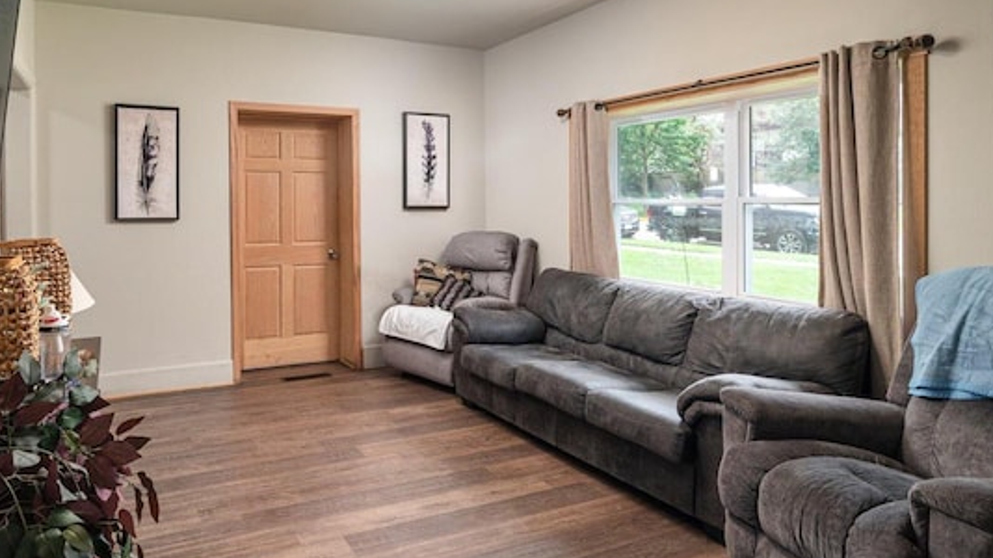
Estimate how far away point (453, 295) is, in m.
5.051
